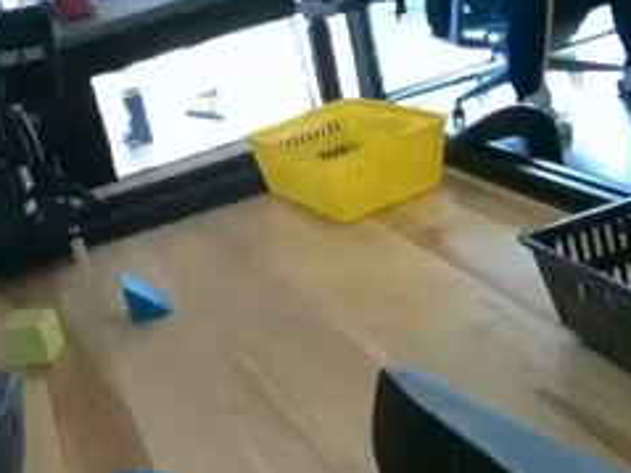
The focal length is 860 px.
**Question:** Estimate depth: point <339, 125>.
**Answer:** 0.804 metres

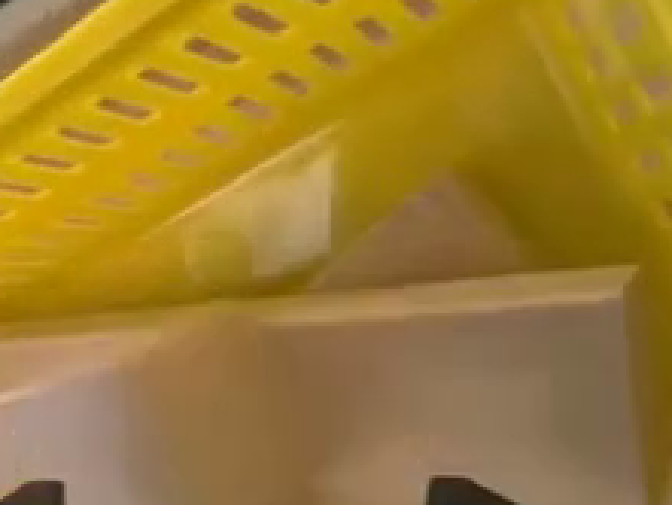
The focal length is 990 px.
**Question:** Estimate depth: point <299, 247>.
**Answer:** 0.160 metres

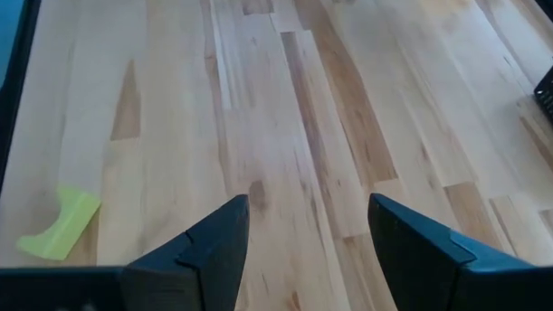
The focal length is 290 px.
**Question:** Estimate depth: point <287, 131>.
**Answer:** 0.338 metres

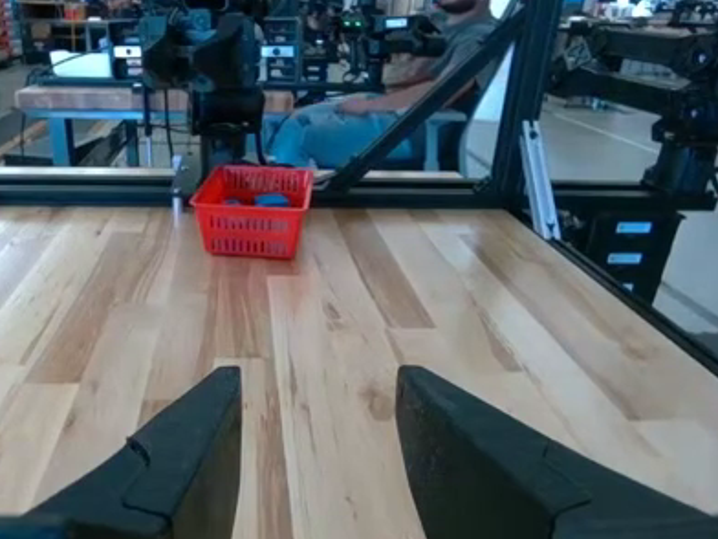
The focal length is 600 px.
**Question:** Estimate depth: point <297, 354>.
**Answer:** 0.435 metres

